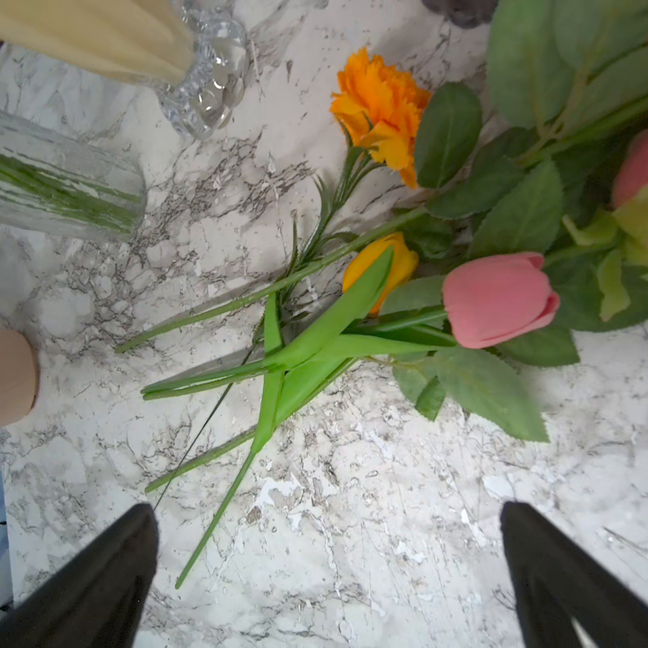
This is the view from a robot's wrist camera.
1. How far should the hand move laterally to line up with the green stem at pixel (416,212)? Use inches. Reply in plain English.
Estimate: 1.9 inches to the right.
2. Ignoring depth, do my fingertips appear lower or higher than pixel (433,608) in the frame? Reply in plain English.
In the frame, the fingertips appear higher than pixel (433,608).
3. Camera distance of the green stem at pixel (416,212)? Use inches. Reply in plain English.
7.4 inches, roughly.
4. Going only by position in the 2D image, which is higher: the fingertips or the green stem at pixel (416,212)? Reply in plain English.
In the 2D image, the green stem at pixel (416,212) appears higher than the fingertips.
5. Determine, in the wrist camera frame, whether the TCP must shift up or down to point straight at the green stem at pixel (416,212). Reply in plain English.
Head up to aim at the green stem at pixel (416,212).
